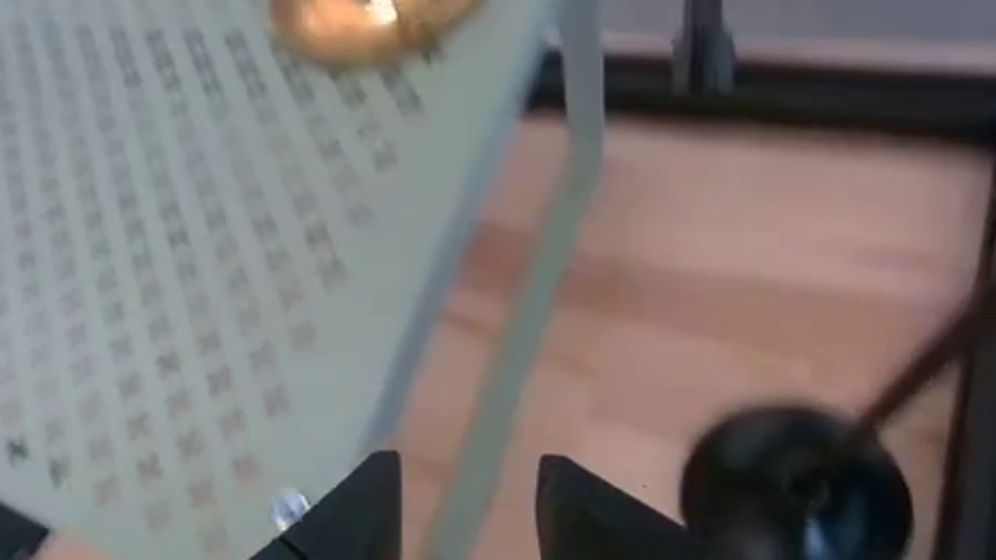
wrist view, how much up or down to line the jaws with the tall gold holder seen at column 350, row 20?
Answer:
Looking through the wrist camera, the vertical separation between the gripper's forward line and the tall gold holder seen at column 350, row 20 is 7.5 cm up.
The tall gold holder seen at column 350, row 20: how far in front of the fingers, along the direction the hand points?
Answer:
For the fingertips to be even with the tall gold holder seen at column 350, row 20, the arm must advance 9.6 cm.
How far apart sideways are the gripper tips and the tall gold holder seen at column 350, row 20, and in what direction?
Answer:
The side-to-side move that centers the gripper on the tall gold holder seen at column 350, row 20 is 2.4 cm left.
